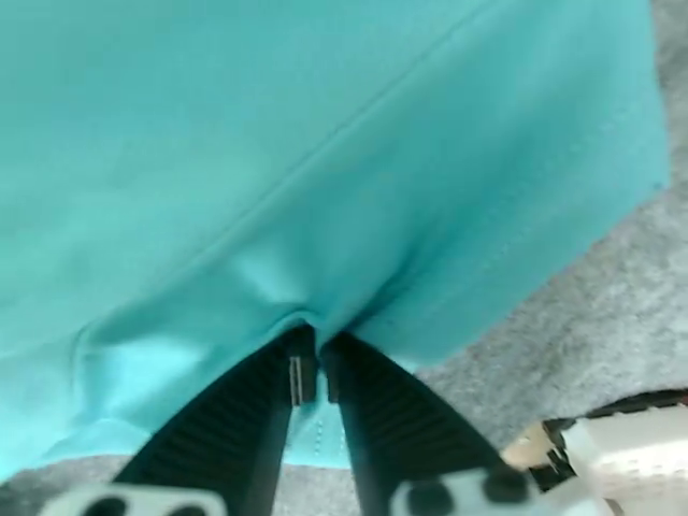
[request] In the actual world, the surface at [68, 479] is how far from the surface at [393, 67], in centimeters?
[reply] It comes to 13.9 cm.
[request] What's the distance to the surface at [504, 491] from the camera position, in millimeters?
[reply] Somewhere near 76 mm.
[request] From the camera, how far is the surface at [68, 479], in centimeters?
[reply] Close to 13.7 cm.
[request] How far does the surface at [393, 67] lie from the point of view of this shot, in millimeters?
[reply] Approximately 92 mm.
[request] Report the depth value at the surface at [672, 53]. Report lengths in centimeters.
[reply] It's about 10.2 cm away.
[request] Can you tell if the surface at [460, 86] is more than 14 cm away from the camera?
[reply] No.
